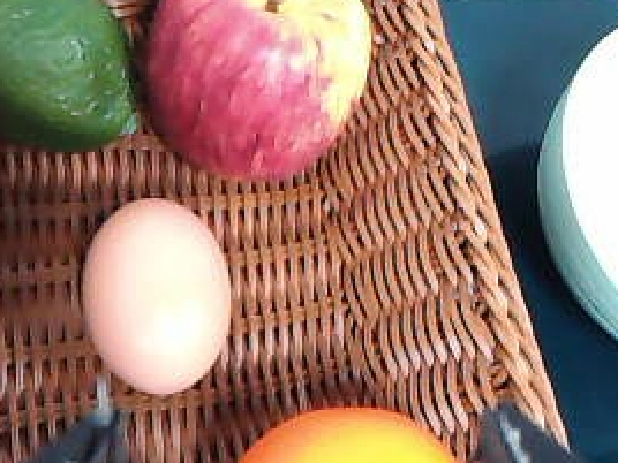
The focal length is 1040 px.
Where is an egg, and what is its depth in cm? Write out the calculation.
Location: (157, 293)
Edges: (155, 199), (155, 392)
Apparent size = 392 − 199 = 193 px
Actual size ≈ 5.7 cm
Distance from the camera = focal length × actual size / apparent size = 1040 × 5.7 / 193 = 30.7 cm
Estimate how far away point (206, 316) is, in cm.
30.1
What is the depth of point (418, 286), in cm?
33.8
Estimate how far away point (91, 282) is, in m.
0.304
